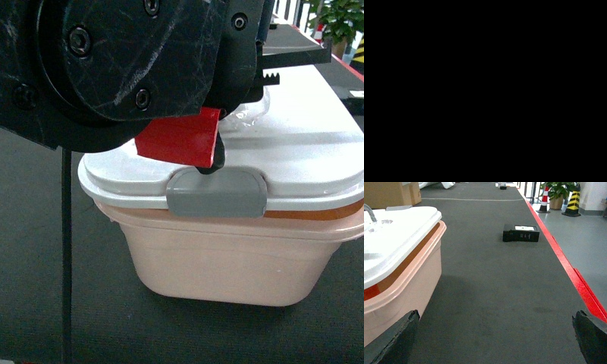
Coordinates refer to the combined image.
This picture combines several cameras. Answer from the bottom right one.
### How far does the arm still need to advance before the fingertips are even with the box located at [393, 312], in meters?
0.115 m

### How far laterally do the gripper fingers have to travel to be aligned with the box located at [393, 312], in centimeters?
Left by 12.2 cm

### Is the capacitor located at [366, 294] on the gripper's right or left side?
Left

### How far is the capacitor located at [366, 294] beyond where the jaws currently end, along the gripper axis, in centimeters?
9.3 cm

